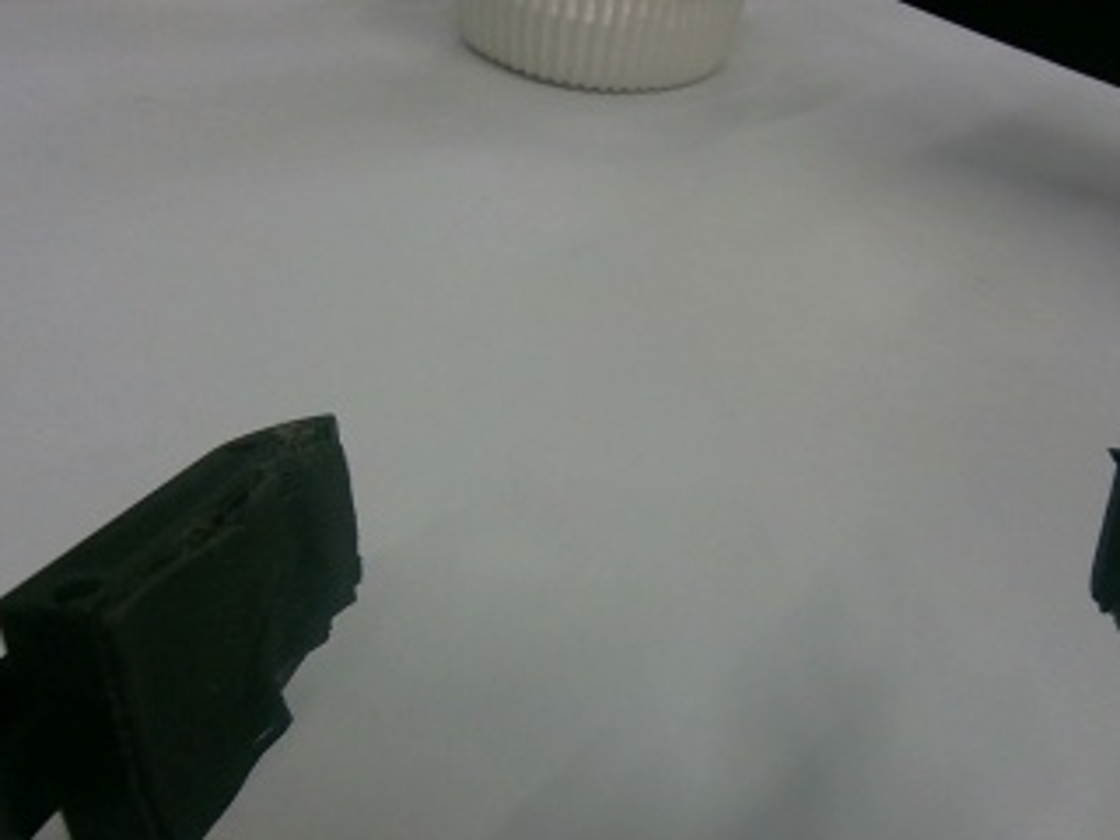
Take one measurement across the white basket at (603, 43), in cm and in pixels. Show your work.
Real span ≈ 12.9 cm
Edges: (470, 45), (729, 45)
Span in the image = 729 − 470 = 259 px
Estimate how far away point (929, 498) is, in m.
0.203
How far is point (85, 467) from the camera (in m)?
0.162
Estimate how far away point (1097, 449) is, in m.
0.232
